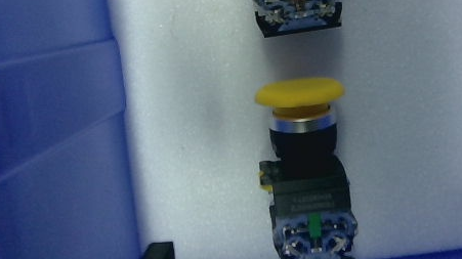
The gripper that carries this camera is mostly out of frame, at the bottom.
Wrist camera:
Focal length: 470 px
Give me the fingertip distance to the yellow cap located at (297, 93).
Close to 2.2 in.
